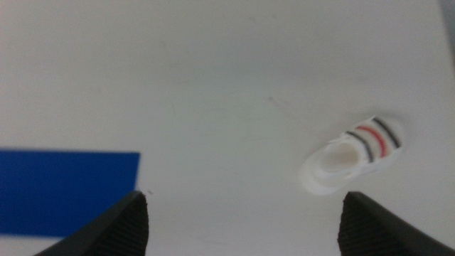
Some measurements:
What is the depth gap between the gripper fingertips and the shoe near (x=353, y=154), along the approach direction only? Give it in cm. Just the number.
21
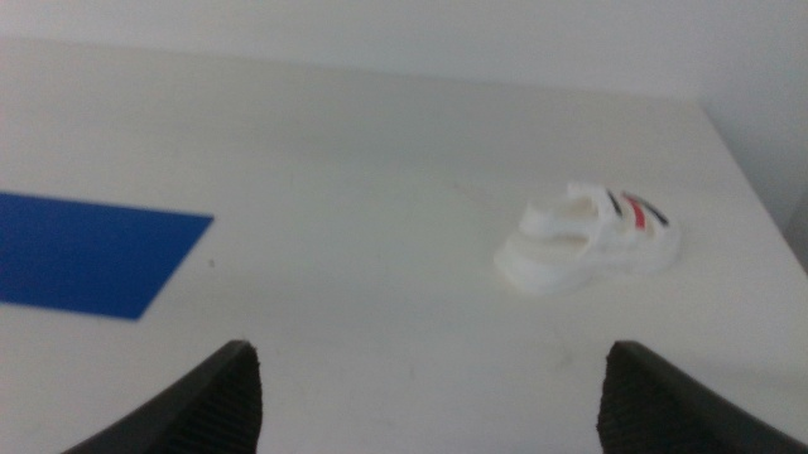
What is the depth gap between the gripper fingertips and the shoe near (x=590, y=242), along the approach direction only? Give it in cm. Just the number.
21
